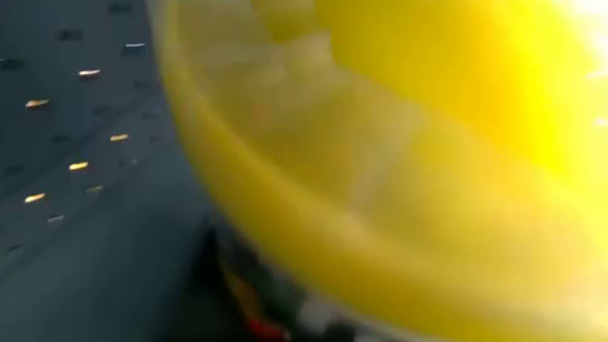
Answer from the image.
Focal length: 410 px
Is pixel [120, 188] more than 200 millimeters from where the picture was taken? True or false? True.
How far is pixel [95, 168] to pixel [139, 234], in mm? About 47 millimeters apart.
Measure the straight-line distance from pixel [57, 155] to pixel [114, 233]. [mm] Straight line: 56 millimeters.
